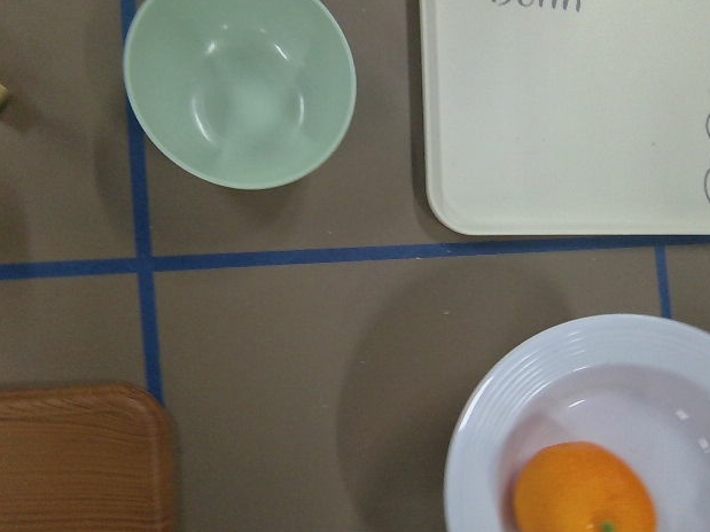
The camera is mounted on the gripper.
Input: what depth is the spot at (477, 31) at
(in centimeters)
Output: approximately 40.9 cm
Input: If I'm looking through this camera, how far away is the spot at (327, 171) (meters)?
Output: approximately 0.384 m
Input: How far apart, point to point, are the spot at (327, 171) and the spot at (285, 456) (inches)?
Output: approximately 8.0 in
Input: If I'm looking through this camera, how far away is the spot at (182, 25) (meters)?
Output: approximately 0.331 m
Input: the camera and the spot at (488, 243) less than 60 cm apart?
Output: yep
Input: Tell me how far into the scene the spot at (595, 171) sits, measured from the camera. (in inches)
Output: approximately 16.8 in
